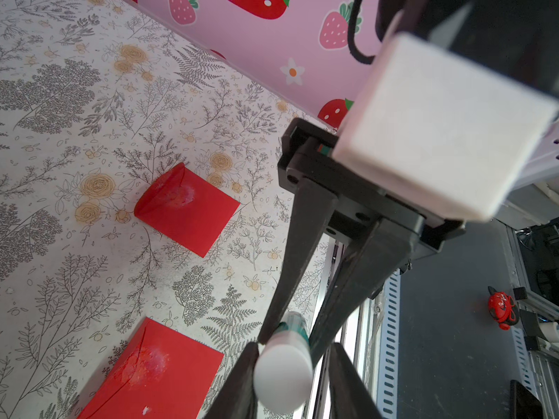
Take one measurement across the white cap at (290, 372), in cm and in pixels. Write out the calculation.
Physical span ≈ 2.0 cm
Edges: (253, 372), (313, 372)
Span in pixels = 313 - 253 = 60 px
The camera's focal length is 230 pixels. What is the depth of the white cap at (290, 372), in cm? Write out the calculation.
Depth = focal length · physical span / span in pixels = 230 · 2.0 / 60 = 7.7 cm
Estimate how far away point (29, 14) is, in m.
0.396
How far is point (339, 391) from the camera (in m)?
0.073
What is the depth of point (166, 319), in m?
0.302
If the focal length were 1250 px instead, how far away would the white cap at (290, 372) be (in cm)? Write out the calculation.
Depth = focal length · physical span / span in pixels = 1250 · 2.0 / 60 = 41.7 cm
